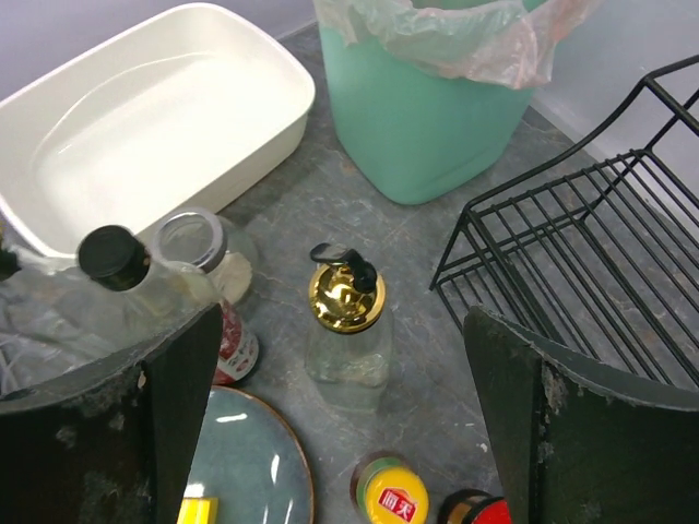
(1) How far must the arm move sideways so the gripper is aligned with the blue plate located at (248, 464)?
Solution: left by 3.6 inches
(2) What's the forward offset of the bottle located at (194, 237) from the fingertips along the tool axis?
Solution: about 7.4 inches
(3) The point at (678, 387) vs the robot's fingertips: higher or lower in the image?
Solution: lower
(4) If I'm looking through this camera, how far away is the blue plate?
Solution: about 15.8 inches
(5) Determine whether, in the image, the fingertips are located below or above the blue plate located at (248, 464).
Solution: above
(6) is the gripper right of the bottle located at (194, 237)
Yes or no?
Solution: yes
